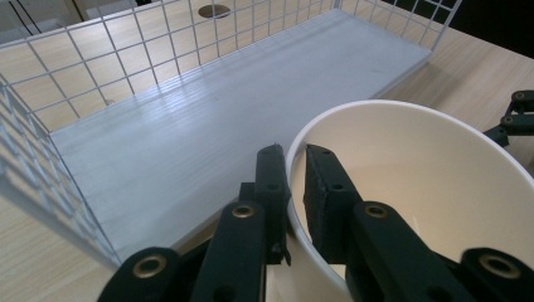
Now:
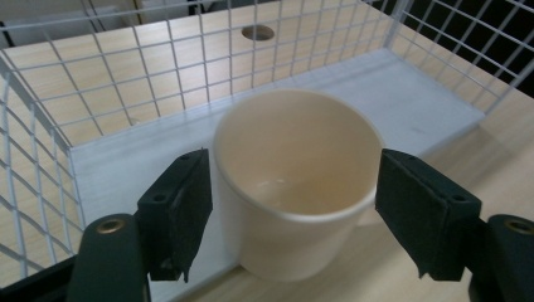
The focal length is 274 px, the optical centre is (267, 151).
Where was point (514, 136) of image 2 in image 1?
[458, 66]
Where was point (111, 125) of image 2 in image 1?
[86, 110]
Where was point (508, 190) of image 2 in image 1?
[459, 109]
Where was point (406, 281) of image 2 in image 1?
hidden
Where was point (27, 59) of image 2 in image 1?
out of view
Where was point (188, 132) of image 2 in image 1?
[165, 102]
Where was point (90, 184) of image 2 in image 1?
[78, 161]
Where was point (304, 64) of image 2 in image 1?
[263, 32]
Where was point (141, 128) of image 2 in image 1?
[118, 106]
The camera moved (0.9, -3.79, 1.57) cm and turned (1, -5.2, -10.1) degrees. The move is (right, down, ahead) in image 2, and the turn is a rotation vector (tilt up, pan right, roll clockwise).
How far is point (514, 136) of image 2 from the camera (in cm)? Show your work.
Same point in image 1: (458, 66)
Lens distortion: small
Without the rotation = (458, 66) rotated by (-1, 5.2, 10.1) degrees = (509, 105)
Shift in y = 105 - 136 = -31 px
Pixels from centre = 105 - 151 = -46 px
Depth = (focal length × move down - pixels from centre × move ahead) / shift = (274 × (-3.79) - (-46) × 1.57) / (-31) = (-1038.46 - (-72.22)) / (-31) = -966.24 / (-31) = 31.2 cm
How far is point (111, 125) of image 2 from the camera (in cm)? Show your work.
Same point in image 1: (86, 110)
Lens distortion: small
Without the rotation = (86, 110) rotated by (-1, 5.2, 10.1) degrees = (129, 90)
Shift in y = 90 - 125 = -35 px
Pixels from centre = 90 - 151 = -61 px
Depth = (focal length × move down - pixels from centre × move ahead) / shift = (274 × (-3.79) - (-61) × 1.57) / (-35) = (-1038.46 - (-95.77)) / (-35) = -942.69 / (-35) = 26.9 cm
